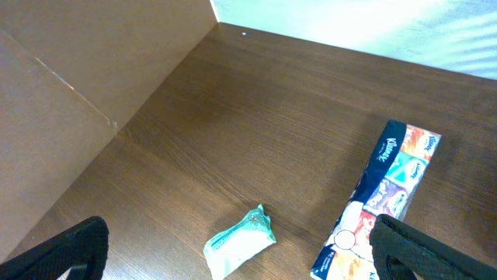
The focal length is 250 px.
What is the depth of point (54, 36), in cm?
42.7
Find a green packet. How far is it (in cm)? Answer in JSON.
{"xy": [237, 243], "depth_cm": 37.2}
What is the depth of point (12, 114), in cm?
42.0
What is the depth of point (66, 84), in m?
0.47
